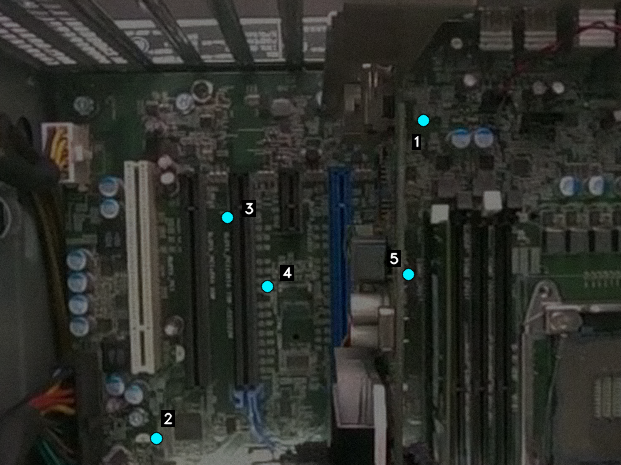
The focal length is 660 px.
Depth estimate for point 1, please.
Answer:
Roughly 28.2 centimeters.
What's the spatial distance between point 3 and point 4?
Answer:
Roughly 3.4 centimeters.
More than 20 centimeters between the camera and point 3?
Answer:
Yes.
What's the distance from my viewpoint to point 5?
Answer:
Roughly 28.1 centimeters.
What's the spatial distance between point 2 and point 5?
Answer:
Roughly 12.9 centimeters.
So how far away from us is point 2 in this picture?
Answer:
Roughly 28.3 centimeters.
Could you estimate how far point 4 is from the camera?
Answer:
Roughly 28.2 centimeters.
